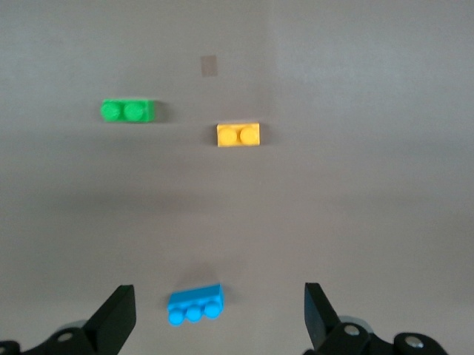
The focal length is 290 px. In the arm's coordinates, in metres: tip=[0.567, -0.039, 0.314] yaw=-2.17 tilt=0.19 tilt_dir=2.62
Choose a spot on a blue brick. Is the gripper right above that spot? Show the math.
Blue brick: pixel (188, 305)
Going straight down, the gripper lands at: (229, 164)
Offset right in the picture ≈ -0.079 m
Offset up in the picture ≈ -0.241 m
Picture right, in the arm's axes = (cos(yaw), sin(yaw)) = (cos(-2.17), sin(-2.17)) = (-0.564, -0.826)
Picture up, in the arm's axes = (-sin(yaw), cos(yaw)) = (0.826, -0.564)
Move = offset right * picture right + offset up * picture up = -0.079 * (-0.564, -0.826) + (-0.241) * (0.826, -0.564) = (-0.155, 0.201) m
Target = tip + move = (0.567, -0.039) + (-0.155, 0.201) = (0.412, 0.162) m
Distance to move = sqrt((-0.155)^2 + 0.201^2) = 0.254 m
Lined up (within 0.02 m)? 0.254 >= 0.02, so no
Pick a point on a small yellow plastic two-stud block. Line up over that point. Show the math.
Small yellow plastic two-stud block: pixel (234, 134)
Going straight down, the gripper lands at: (229, 164)
Offset right in the picture ≈ 0.009 m
Offset up in the picture ≈ 0.054 m
Picture right, in the arm's axes = (cos(yaw), sin(yaw)) = (cos(-2.17), sin(-2.17)) = (-0.564, -0.826)
Picture up, in the arm's axes = (-sin(yaw), cos(yaw)) = (0.826, -0.564)
Move = offset right * picture right + offset up * picture up = 0.009 * (-0.564, -0.826) + 0.054 * (0.826, -0.564) = (0.040, -0.038) m
Target = tip + move = (0.567, -0.039) + (0.040, -0.038) = (0.607, -0.077) m
Distance to move = sqrt(0.040^2 + (-0.038)^2) = 0.055 m
Lined up before the move (within 0.02 m)? 0.055 >= 0.02, so no
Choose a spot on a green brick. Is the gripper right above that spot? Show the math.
Green brick: pixel (115, 110)
Going straight down, the gripper lands at: (229, 164)
Offset right in the picture ≈ -0.157 m
Offset up in the picture ≈ 0.093 m
Picture right, in the arm's axes = (cos(yaw), sin(yaw)) = (cos(-2.17), sin(-2.17)) = (-0.564, -0.826)
Picture up, in the arm's axes = (-sin(yaw), cos(yaw)) = (0.826, -0.564)
Move = offset right * picture right + offset up * picture up = -0.157 * (-0.564, -0.826) + 0.093 * (0.826, -0.564) = (0.165, 0.077) m
Target = tip + move = (0.567, -0.039) + (0.165, 0.077) = (0.732, 0.038) m
Distance to move = sqrt(0.165^2 + 0.077^2) = 0.182 m
Lined up (within 0.02 m)? 0.182 >= 0.02, so no
